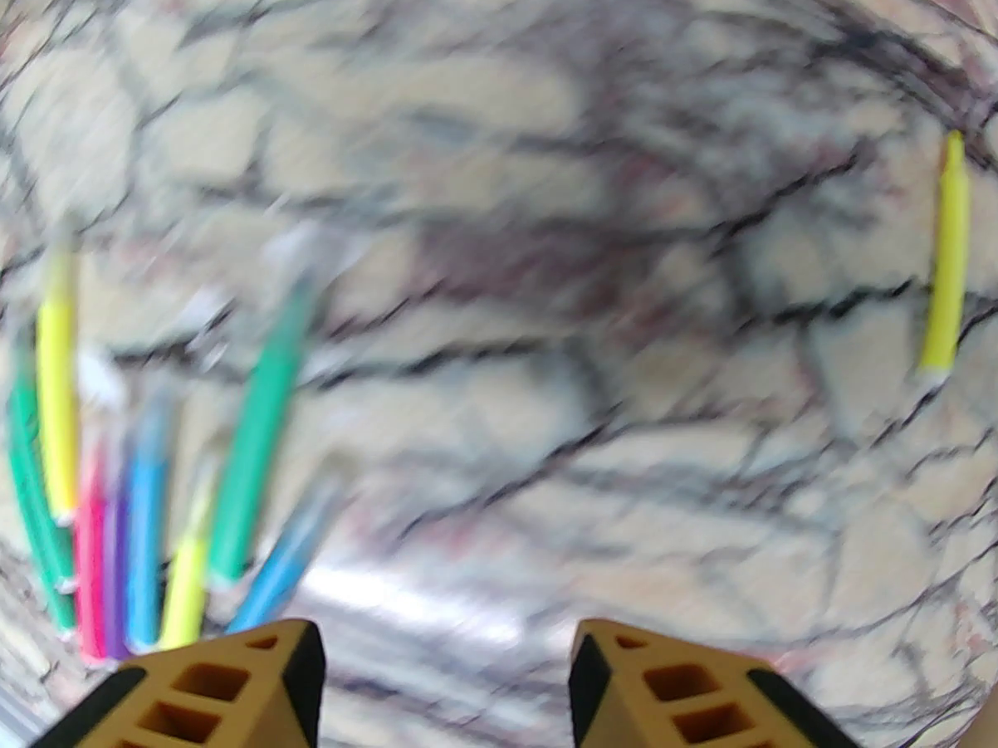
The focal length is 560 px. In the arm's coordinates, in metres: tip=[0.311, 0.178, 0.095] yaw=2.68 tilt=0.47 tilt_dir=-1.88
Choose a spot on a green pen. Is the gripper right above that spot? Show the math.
Green pen: pixel (257, 433)
Spot straight below the gripper: (478, 467)
Gap right in the image ≈ -0.074 m
Gap up in the image ≈ 0.011 m
Image right, in the arm's axes = (cos(yaw), sin(yaw)) = (cos(2.68), sin(2.68)) = (-0.895, 0.445)
Image up, in the arm's axes = (-sin(yaw), cos(yaw)) = (-0.445, -0.895)
Move = gap right × image right + gap up × image up = -0.074 × (-0.895, 0.445) + 0.011 × (-0.445, -0.895) = (0.061, -0.043) m
Goal = tip + move = (0.311, 0.178) + (0.061, -0.043) = (0.372, 0.135) m
Distance to move = √(0.061² + (-0.043)²) = 0.075 m
Lined up (within 0.02 m)? 0.075 ≥ 0.02, so no
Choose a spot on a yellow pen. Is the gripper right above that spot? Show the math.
Yellow pen: pixel (58, 403)
Spot straight below the gripper: (478, 467)
Gap right in the image ≈ -0.178 m
Gap up in the image ≈ 0.016 m
Image right, in the arm's axes = (cos(yaw), sin(yaw)) = (cos(2.68), sin(2.68)) = (-0.895, 0.445)
Image up, in the arm's axes = (-sin(yaw), cos(yaw)) = (-0.445, -0.895)
Move = gap right × image right + gap up × image up = -0.178 × (-0.895, 0.445) + 0.016 × (-0.445, -0.895) = (0.152, -0.094) m
Goal = tip + move = (0.311, 0.178) + (0.152, -0.094) = (0.463, 0.084) m
Distance to move = √(0.152² + (-0.094)²) = 0.179 m
Lined up (within 0.02 m)? 0.179 ≥ 0.02, so no
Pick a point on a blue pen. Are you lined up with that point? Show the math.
Blue pen: pixel (324, 498)
Spot straight below the gripper: (478, 467)
Gap right in the image ≈ -0.055 m
Gap up in the image ≈ -0.014 m
Image right, in the arm's axes = (cos(yaw), sin(yaw)) = (cos(2.68), sin(2.68)) = (-0.895, 0.445)
Image up, in the arm's axes = (-sin(yaw), cos(yaw)) = (-0.445, -0.895)
Move = gap right × image right + gap up × image up = -0.055 × (-0.895, 0.445) + (-0.014) × (-0.445, -0.895) = (0.055, -0.012) m
Goal = tip + move = (0.311, 0.178) + (0.055, -0.012) = (0.366, 0.166) m
Distance to move = √(0.055² + (-0.012)²) = 0.056 m
Lined up (within 0.02 m)? 0.056 ≥ 0.02, so no
